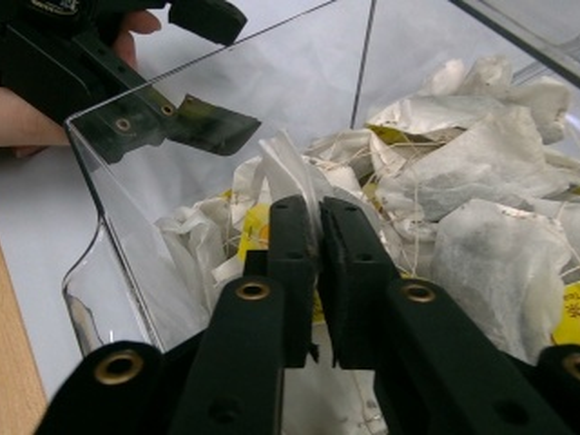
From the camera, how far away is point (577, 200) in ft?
0.395

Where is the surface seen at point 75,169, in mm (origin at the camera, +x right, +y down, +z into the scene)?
(-120, -27, 216)

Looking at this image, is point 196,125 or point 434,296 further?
point 196,125

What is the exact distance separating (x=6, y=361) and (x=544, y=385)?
0.648ft

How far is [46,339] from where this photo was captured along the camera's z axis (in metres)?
0.170

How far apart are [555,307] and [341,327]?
6.6 centimetres

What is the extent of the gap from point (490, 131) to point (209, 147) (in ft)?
0.378

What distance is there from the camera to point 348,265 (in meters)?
0.078

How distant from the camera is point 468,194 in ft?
0.416

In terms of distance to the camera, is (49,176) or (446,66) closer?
(446,66)

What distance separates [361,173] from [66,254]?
0.484 ft

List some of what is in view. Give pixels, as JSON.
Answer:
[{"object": "tea bag", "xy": [287, 167]}, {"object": "box", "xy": [169, 191]}]

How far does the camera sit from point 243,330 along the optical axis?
6.2cm

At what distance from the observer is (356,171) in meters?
0.146

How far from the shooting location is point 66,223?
0.652ft

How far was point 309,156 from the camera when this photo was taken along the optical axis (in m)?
0.144

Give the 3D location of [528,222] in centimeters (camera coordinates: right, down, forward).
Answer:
(7.0, 0.1, 11.7)
